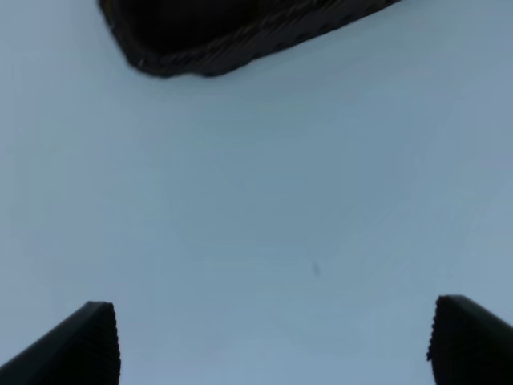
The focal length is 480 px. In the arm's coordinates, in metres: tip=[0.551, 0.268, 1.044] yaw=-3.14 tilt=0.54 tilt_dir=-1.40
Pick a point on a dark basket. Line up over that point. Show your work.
Dark basket: at (284, 27)
Spot straight below the gripper: (299, 273)
Error right in the picture ≈ -0.008 m
Error up in the picture ≈ 0.190 m
Picture right, in the arm's axes = (cos(yaw), sin(yaw)) = (cos(-3.14), sin(-3.14)) = (-1.000, -0.002)
Picture up, in the arm's axes = (-sin(yaw), cos(yaw)) = (0.002, -1.000)
Move = error right × picture right + error up × picture up = -0.008 × (-1.000, -0.002) + 0.190 × (0.002, -1.000) = (0.008, -0.190) m
Goal = tip + move = (0.551, 0.268) + (0.008, -0.190) = (0.559, 0.078) m
Length of the move = √(0.008² + (-0.190)²) = 0.190 m
Lined up already (within 0.02 m)? 0.190 ≥ 0.02, so no
